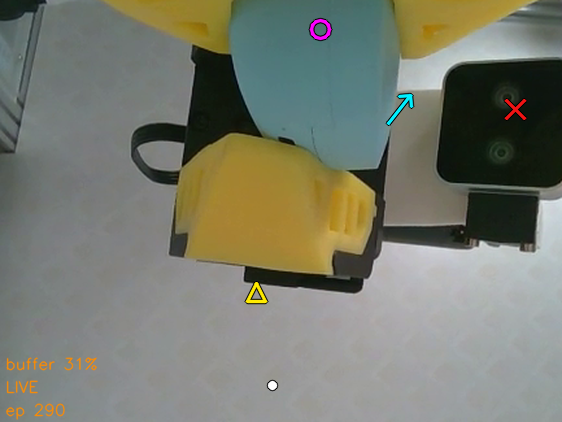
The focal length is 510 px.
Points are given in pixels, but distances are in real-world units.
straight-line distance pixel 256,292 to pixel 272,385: 12 cm
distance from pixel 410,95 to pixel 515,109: 4 cm
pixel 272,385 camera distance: 65 cm
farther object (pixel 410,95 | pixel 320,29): pixel 410,95
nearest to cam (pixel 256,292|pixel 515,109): pixel 515,109
